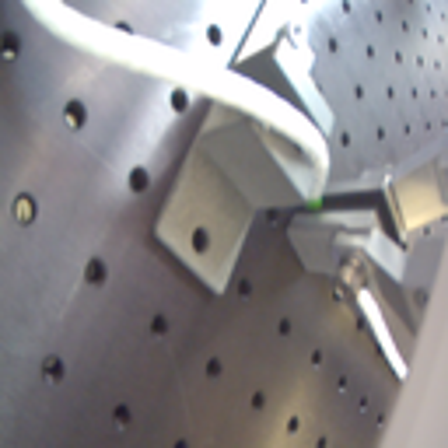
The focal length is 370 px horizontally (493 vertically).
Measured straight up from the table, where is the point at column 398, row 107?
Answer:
Around 0.0cm.
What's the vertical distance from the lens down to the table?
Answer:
Around 10.4cm.
